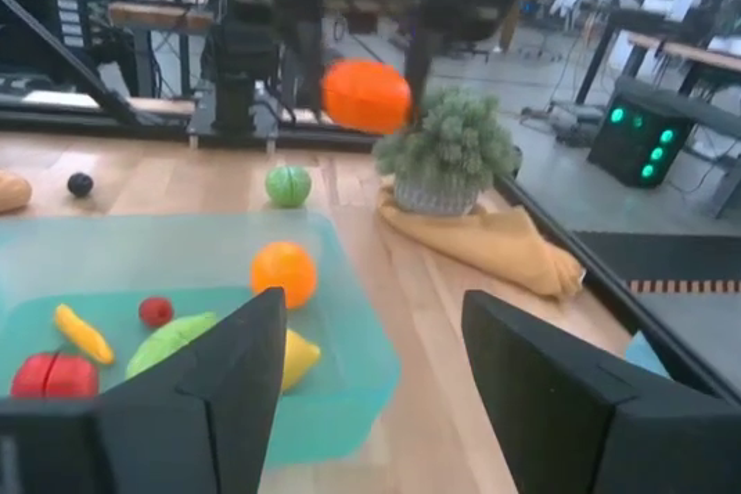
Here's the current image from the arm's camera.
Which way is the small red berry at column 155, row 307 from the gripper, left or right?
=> left
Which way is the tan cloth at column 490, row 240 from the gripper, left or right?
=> right
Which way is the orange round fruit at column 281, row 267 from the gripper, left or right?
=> left
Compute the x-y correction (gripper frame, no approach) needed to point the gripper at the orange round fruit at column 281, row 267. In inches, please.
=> left: 1.8 in / down: 3.3 in
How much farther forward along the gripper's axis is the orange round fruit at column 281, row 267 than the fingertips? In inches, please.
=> ~8.6 in
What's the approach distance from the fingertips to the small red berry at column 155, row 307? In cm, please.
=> ~19.7 cm
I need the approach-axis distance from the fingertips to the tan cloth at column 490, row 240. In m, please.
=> ~0.329 m
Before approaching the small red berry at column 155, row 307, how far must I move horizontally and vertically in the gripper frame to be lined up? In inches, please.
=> left: 5.4 in / down: 4.2 in
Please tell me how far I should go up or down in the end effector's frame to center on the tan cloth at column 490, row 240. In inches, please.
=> down: 4.0 in
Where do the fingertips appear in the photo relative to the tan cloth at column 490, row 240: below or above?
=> below
